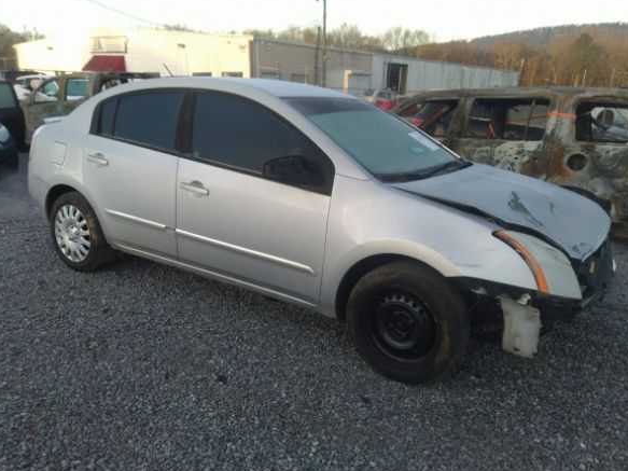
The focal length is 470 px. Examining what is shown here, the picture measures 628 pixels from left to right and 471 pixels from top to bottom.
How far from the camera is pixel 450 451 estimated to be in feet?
7.16

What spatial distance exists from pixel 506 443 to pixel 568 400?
1.88ft

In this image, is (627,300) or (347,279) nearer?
(347,279)

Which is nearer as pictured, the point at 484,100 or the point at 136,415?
the point at 136,415

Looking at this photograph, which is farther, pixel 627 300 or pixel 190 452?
pixel 627 300

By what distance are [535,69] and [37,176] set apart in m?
77.9

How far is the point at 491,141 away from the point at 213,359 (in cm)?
406

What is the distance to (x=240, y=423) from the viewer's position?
233 centimetres

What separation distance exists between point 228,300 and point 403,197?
5.63 feet

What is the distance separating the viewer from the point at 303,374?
8.98 ft

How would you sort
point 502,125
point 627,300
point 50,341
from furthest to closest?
point 502,125 → point 627,300 → point 50,341

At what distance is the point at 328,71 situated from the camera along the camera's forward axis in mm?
39501

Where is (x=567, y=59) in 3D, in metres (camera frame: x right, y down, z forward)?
(34.73, -24.08, 63.64)

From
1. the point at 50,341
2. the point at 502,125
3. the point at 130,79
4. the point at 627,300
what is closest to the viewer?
the point at 50,341

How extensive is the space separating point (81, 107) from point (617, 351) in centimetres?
441

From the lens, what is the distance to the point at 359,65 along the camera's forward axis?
41.4 metres

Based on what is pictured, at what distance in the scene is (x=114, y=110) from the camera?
370 centimetres

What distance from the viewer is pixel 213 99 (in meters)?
3.22

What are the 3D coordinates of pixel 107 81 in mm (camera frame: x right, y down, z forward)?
(-3862, -2878, 8816)

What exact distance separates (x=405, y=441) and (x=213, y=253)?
5.52 ft

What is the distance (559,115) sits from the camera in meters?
4.98

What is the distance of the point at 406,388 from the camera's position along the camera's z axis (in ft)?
8.59

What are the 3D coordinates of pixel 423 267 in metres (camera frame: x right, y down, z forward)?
(0.58, 0.17, 2.46)
